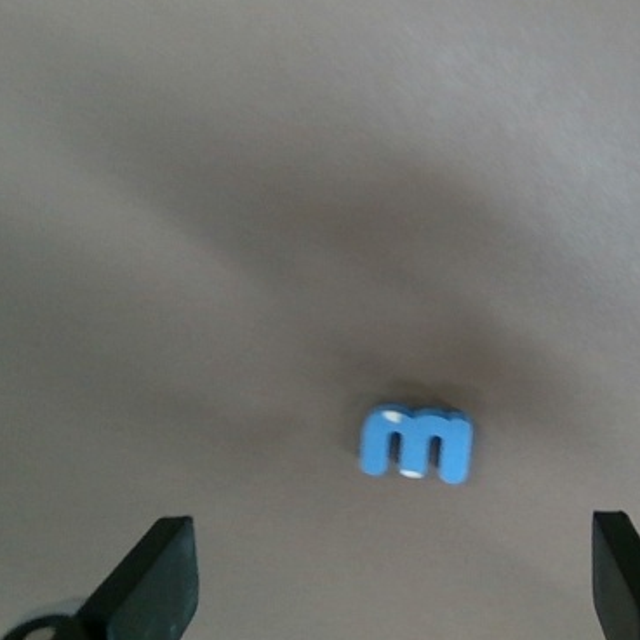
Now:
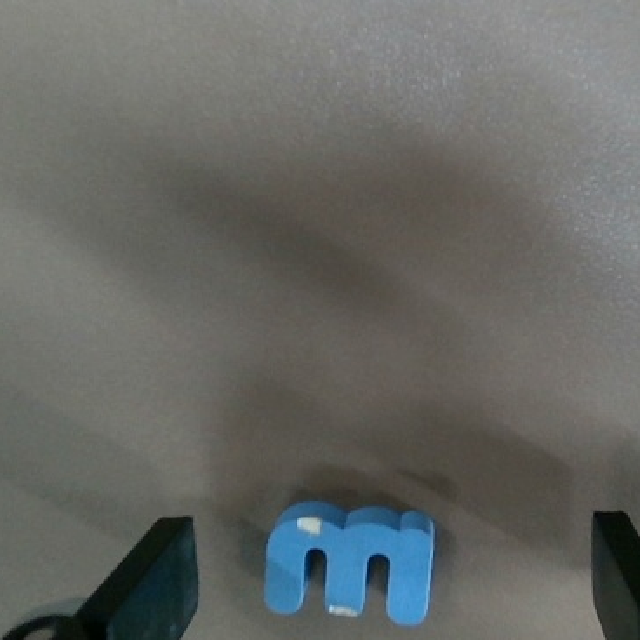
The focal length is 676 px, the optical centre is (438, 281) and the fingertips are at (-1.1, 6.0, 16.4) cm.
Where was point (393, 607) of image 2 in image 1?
[444, 471]
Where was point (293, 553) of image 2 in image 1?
[379, 435]
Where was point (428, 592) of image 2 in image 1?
[468, 462]
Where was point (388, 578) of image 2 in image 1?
[440, 452]
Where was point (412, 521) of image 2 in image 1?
[457, 416]
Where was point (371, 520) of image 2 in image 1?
[431, 414]
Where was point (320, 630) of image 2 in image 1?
[398, 486]
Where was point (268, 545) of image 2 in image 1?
[363, 428]
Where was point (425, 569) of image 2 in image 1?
[465, 447]
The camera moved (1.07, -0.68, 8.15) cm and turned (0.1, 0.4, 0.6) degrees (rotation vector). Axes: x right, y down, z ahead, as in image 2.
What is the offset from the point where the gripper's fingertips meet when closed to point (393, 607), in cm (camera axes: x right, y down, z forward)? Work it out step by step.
In image 1: (444, 471)
Lens distortion: small
With the camera's turn undone = (444, 471) rotated by (-0.1, -0.4, -0.6) degrees = (441, 472)
Shift in y = 472 - 607 = -135 px
Pixels from centre = 472 - 281 = 191 px
Depth = (focal length × move down - pixels from centre × move ahead) / shift = (676 × (-0.68) - 191 × 8.15) / (-135) = (-459.68 - 1556.65) / (-135) = -2016.33 / (-135) = 14.9 cm
Right of the camera = (x - centre x) × depth / focal length = (393 - 438) × 14.9 / 676 = -1.0 cm
Down from the camera = (y - centre y) × depth / focal length = (607 - 281) × 14.9 / 676 = 7.2 cm
From the fingertips = (right, down, depth) - fingertips = (-1.0, 7.2, 14.9) - (-1.1, 6.0, 16.4) = (0.1, 1.2, -1.5) cm
Between the fingers? maybe
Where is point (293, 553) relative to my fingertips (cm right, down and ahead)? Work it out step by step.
In image 1: (379, 435)
Lens distortion: small
With the camera's turn undone = (379, 435) rotated by (-0.1, -0.4, -0.6) degrees = (376, 437)
Shift in y = 437 - 553 = -116 px
Pixels from centre = 437 - 281 = 156 px
Depth = (focal length × move down - pixels from centre × move ahead) / shift = (676 × (-0.68) - 156 × 8.15) / (-116) = (-459.68 - 1271.4) / (-116) = -1731.08 / (-116) = 14.9 cm
Right of the camera = (x - centre x) × depth / focal length = (293 - 438) × 14.9 / 676 = -3.2 cm
Down from the camera = (y - centre y) × depth / focal length = (553 - 281) × 14.9 / 676 = 6.0 cm
From the fingertips = (right, down, depth) - fingertips = (-3.2, 6.0, 14.9) - (-1.1, 6.0, 16.4) = (-2.1, 0.0, -1.5) cm
Between the fingers? maybe
